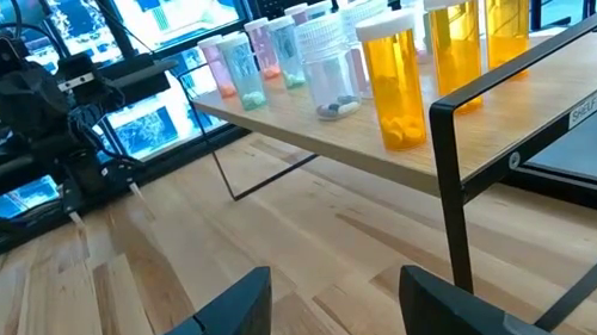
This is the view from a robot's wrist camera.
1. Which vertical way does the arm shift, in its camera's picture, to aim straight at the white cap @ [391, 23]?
Move the hand up.
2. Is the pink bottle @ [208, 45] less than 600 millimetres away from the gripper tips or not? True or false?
true
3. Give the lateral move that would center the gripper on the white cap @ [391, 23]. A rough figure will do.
About 28 millimetres to the right.
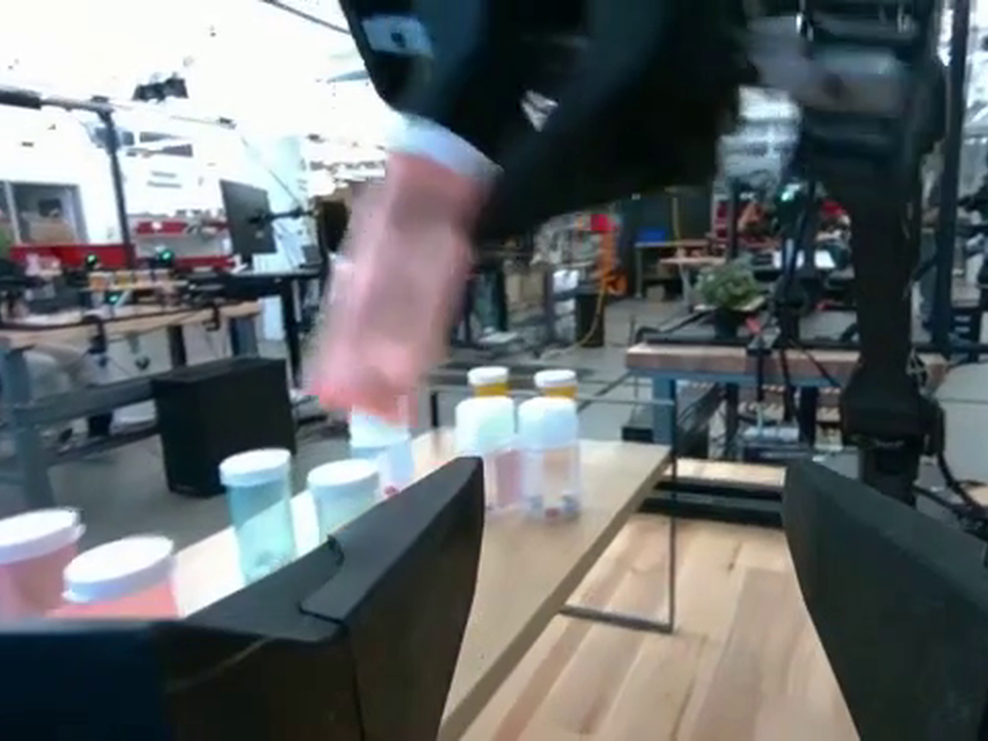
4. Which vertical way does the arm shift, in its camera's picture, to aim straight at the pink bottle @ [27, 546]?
Move the hand down.
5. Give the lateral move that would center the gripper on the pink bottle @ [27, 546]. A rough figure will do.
About 188 millimetres to the left.
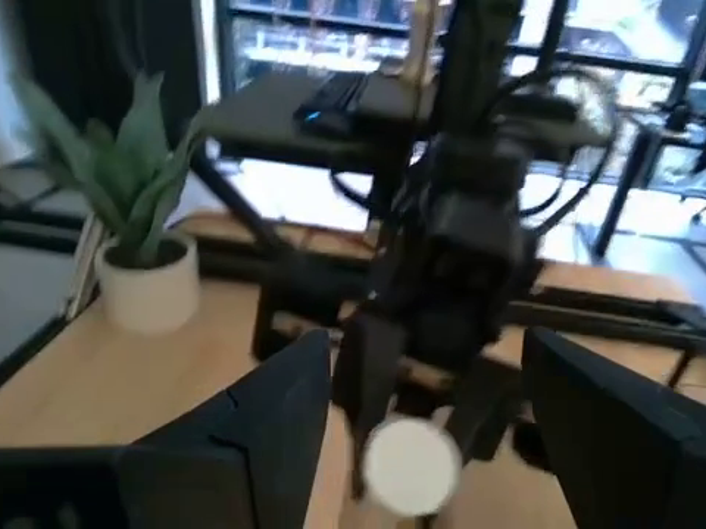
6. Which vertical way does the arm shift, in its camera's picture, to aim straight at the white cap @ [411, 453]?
Move the hand down.
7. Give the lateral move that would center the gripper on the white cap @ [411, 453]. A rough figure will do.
About 4 millimetres to the left.
